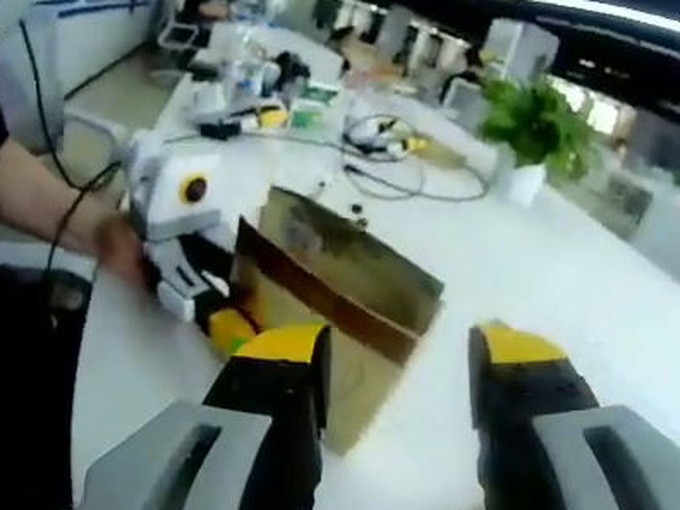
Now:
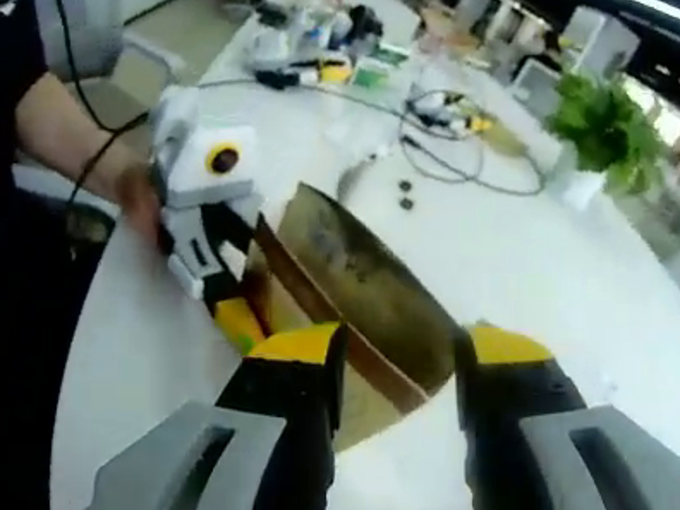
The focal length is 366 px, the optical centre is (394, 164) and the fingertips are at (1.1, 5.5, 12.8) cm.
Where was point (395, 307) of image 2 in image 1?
[371, 273]
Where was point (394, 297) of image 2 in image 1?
[369, 265]
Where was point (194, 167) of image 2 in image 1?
[170, 198]
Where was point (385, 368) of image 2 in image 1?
[380, 325]
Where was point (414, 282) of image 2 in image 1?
[387, 251]
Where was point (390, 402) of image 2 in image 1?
[388, 360]
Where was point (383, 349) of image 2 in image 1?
[371, 312]
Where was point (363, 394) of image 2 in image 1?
[359, 362]
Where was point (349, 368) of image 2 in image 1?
[339, 351]
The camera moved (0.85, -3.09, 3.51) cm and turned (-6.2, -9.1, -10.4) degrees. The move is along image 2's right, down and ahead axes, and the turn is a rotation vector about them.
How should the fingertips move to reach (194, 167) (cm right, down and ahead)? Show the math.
Same point in image 1: (170, 198)
Lens distortion: too large to triangulate
Estimated depth ≈ 22.2 cm
Right of the camera ≈ -13.6 cm
Down from the camera ≈ 0.2 cm
Offset = (right, down, depth) - fingertips = (-13.6, 0.2, 22.2) - (1.1, 5.5, 12.8) = (-14.7, -5.3, 9.4) cm
Would the fingertips close on that exact spot? no
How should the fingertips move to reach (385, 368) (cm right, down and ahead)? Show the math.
Same point in image 1: (380, 325)
Lens distortion: too large to triangulate
Estimated depth ≈ 14.0 cm
Right of the camera ≈ -0.4 cm
Down from the camera ≈ 8.8 cm
Offset = (right, down, depth) - fingertips = (-0.4, 8.8, 14.0) - (1.1, 5.5, 12.8) = (-1.5, 3.3, 1.2) cm
Would the fingertips close on that exact spot? no
